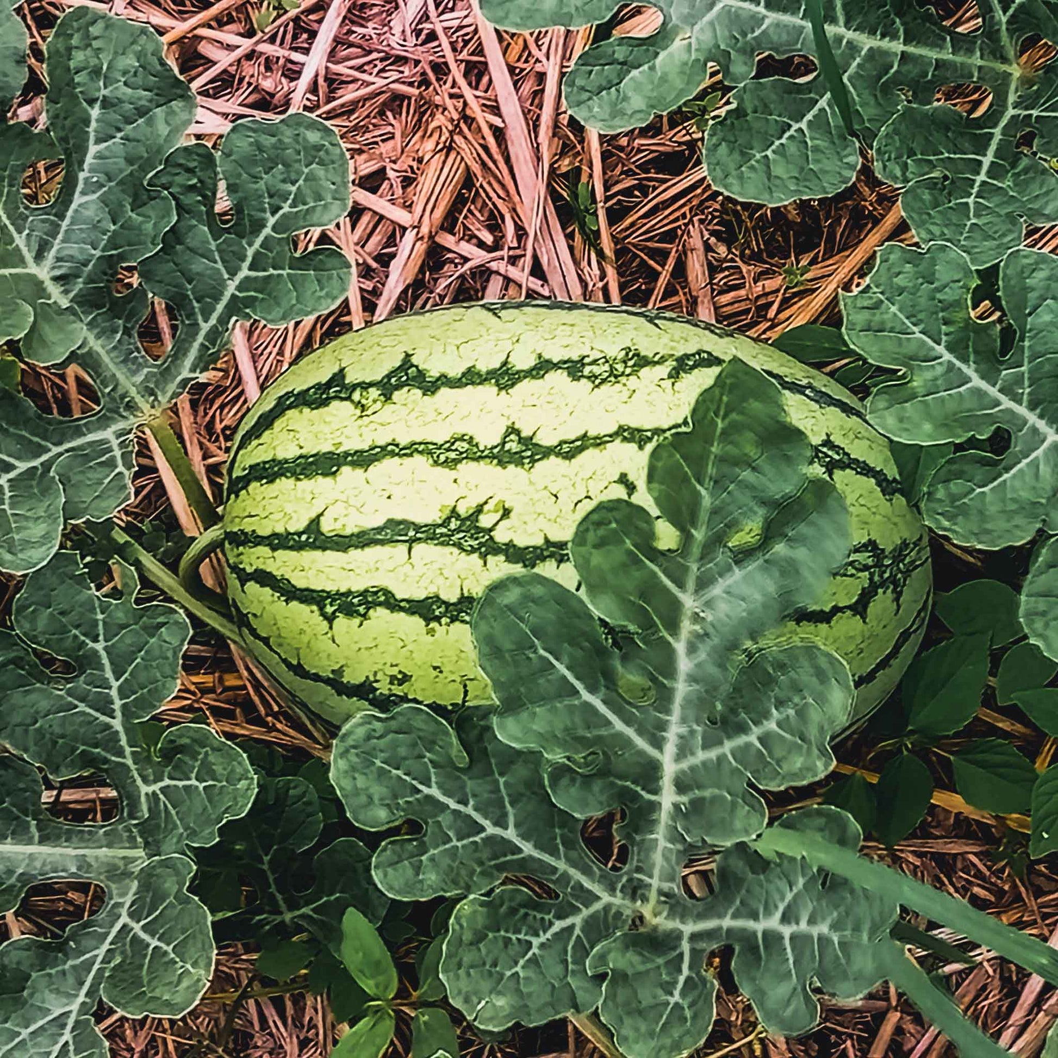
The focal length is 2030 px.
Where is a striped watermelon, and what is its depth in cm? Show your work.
Pixel: (505, 492)
Edge pixels: (224, 508), (891, 466)
Size in the image = sqrt((891 - 224)**2 + (508 - 466)**2) = 668 px
True size ~ 27.6 cm
Depth = focal length * true size / size in the image = 2030 * 27.6 / 668 = 83.9 cm
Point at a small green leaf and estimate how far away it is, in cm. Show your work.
Pixel: (947, 685)
Edge pixels: (919, 731), (978, 635)
Size in the image = sqrt((978 - 919)**2 + (731 - 635)**2) = 113 px
True size ~ 5.0 cm
Depth = focal length * true size / size in the image = 2030 * 5.0 / 113 = 89.8 cm
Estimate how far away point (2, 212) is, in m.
0.833
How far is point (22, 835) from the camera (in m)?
0.848
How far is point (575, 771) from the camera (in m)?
0.749
